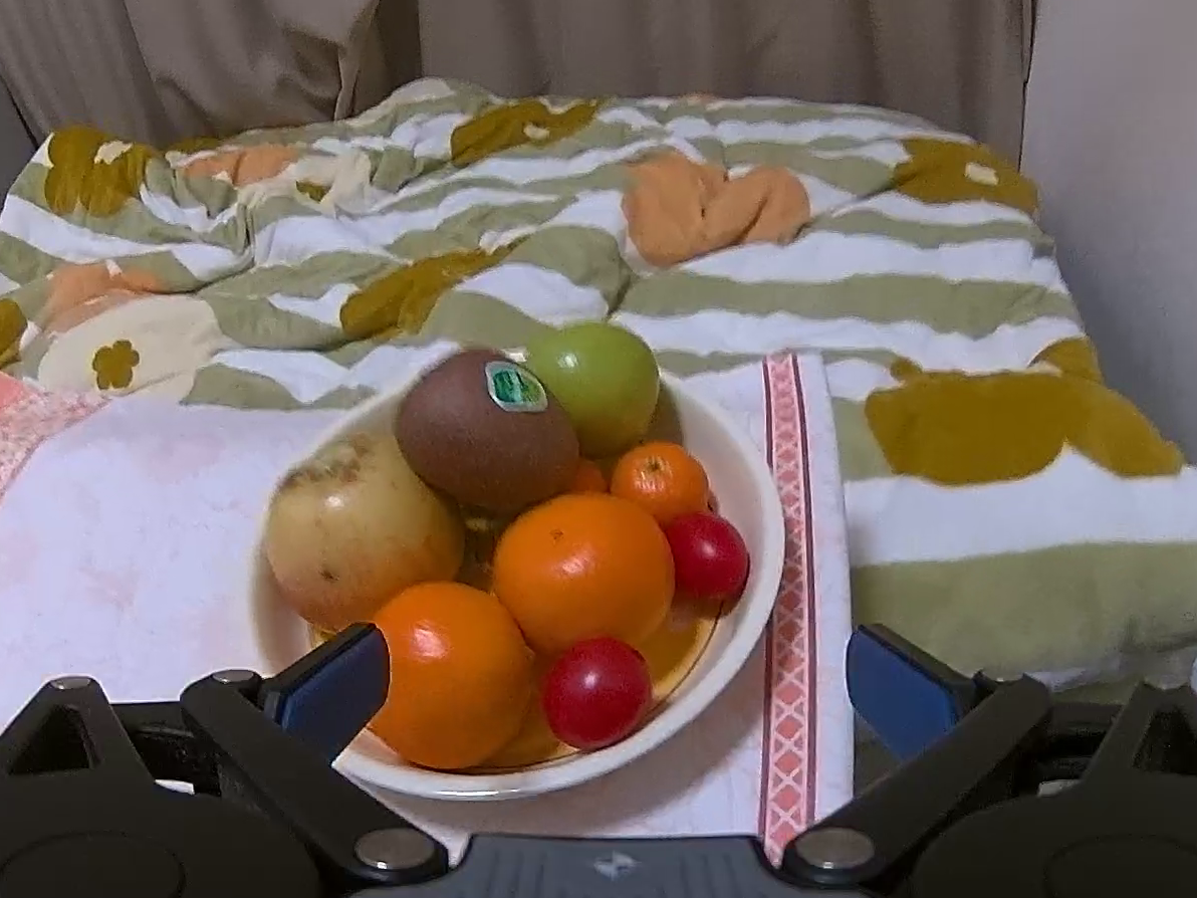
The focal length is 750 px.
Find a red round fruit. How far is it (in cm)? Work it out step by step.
Pixel: (599, 686)
Edge pixels: (544, 713), (649, 672)
Span in pixels = sqrt((649 - 544)^2 + (713 - 672)^2) = 113 px
Physical span ≈ 3.2 cm
Distance = focal length * physical span / span in pixels = 750 * 3.2 / 113 = 21.2 cm
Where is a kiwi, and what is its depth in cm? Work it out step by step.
Pixel: (481, 432)
Edge pixels: (424, 375), (547, 498)
Span in pixels = sqrt((547 - 424)^2 + (498 - 375)^2) = 174 px
Physical span ≈ 5.9 cm
Distance = focal length * physical span / span in pixels = 750 * 5.9 / 174 = 25.4 cm
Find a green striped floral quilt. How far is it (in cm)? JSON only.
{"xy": [1022, 518], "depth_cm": 39.8}
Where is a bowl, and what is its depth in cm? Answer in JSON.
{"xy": [738, 473], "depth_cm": 27.9}
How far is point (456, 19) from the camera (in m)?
1.206
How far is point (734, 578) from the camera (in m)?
0.247
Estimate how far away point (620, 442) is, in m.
0.286
